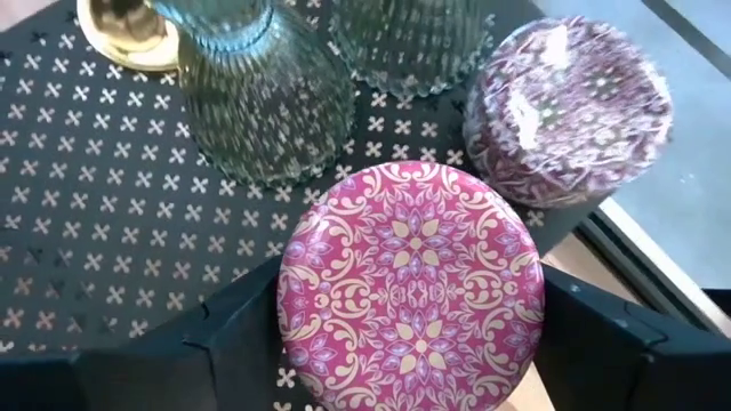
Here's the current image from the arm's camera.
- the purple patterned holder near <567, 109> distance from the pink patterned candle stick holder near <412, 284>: 79 millimetres
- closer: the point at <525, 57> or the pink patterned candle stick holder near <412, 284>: The pink patterned candle stick holder near <412, 284>
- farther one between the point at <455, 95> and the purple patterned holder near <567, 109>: The point at <455, 95>
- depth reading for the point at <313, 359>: 80 millimetres
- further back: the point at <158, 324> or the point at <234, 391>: The point at <158, 324>
